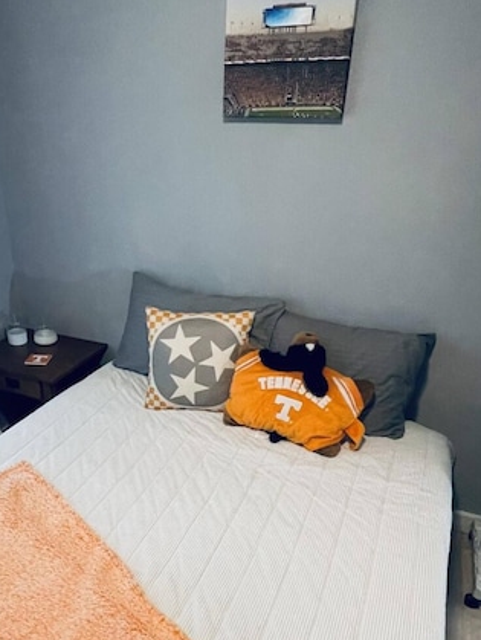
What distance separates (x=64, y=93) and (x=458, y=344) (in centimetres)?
179

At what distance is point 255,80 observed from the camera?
6.51 ft

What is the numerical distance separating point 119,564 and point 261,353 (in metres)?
0.93

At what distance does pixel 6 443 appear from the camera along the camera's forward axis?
1.60 meters

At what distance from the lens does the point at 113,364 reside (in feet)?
7.20

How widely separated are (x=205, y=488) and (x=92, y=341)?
1.27m

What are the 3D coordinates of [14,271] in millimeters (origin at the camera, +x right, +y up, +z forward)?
(-1104, 212, 2521)

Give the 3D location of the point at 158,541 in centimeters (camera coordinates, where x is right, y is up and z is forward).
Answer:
(-21, -57, 123)

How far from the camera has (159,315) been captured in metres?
2.00

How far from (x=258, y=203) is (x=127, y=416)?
929 mm

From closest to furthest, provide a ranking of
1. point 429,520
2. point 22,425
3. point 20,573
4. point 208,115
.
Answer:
point 20,573, point 429,520, point 22,425, point 208,115

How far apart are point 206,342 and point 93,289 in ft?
2.65

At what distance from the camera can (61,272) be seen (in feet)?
8.04

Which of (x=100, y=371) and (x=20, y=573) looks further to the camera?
(x=100, y=371)

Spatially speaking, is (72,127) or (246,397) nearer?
(246,397)

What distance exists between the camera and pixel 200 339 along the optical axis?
6.20 feet

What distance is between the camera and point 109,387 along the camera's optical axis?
2026 millimetres

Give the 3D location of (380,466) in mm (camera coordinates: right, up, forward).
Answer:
(433, -475, 1634)

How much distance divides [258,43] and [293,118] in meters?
0.25

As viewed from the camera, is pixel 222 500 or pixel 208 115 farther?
pixel 208 115

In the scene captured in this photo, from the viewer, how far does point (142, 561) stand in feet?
3.79

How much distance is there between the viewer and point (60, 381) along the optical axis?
216cm

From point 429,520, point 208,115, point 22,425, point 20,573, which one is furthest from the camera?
point 208,115
